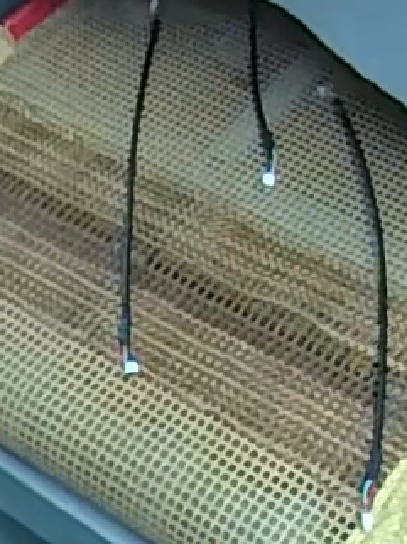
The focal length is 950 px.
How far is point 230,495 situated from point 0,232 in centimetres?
19.6

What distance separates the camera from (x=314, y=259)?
19.01 inches

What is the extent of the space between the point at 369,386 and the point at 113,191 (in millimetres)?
182

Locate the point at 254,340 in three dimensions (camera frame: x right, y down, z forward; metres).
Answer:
(0.024, 0.033, 0.455)

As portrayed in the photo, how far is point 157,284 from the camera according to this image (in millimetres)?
484

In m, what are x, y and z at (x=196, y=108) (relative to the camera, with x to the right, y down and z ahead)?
(-0.003, -0.092, 0.566)

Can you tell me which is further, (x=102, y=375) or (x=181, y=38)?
(x=181, y=38)

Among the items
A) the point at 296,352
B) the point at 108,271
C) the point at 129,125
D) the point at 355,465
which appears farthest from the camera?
the point at 129,125

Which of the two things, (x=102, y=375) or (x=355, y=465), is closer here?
(x=355, y=465)

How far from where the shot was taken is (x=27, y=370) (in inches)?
18.48

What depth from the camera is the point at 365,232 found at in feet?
1.60

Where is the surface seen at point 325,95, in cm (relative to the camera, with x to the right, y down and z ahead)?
(7.0, -9.9, 55.2)

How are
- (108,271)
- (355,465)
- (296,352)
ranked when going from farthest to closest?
(108,271) → (296,352) → (355,465)

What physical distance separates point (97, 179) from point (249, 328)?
0.13 metres

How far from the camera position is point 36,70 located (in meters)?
0.60

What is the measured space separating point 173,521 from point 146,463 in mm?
29

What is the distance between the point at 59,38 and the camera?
617 mm

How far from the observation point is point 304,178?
51.7 cm

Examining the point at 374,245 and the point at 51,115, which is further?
the point at 51,115

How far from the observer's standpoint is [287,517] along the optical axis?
399 mm

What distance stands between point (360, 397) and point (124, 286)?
0.14 m

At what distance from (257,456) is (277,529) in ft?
0.12

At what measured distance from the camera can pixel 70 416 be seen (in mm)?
454
